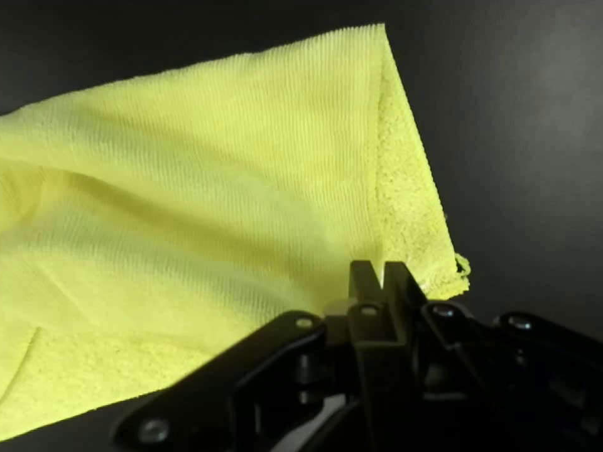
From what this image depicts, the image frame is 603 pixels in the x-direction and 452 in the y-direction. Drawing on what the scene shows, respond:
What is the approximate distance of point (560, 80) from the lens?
211 mm

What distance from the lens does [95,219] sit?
0.191 meters

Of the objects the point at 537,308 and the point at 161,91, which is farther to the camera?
the point at 537,308

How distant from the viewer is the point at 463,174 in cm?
22.5

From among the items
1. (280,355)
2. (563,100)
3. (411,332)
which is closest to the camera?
(280,355)

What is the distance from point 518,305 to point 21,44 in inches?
10.78

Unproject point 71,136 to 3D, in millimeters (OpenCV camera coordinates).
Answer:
(-90, -35, 180)

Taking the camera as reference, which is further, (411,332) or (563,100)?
(563,100)

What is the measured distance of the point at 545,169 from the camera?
8.86 inches

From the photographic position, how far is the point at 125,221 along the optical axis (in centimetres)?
19.3

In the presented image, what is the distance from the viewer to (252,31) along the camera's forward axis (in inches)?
7.93

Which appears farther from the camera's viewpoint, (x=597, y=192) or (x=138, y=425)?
(x=597, y=192)

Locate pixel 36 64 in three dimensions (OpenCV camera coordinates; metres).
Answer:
(-0.118, -0.072, 0.205)

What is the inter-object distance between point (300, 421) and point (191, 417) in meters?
0.040

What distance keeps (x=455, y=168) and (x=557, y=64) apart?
62 mm

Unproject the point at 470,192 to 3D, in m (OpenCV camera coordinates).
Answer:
(0.083, -0.017, 0.228)

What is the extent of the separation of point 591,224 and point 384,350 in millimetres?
187

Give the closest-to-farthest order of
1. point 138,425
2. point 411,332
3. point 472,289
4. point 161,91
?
point 138,425, point 411,332, point 161,91, point 472,289

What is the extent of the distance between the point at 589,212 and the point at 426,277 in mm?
93

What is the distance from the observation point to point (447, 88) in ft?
0.695

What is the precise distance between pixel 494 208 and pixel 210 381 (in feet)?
0.597

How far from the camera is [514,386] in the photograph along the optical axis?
0.090m

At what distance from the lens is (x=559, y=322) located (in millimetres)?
253
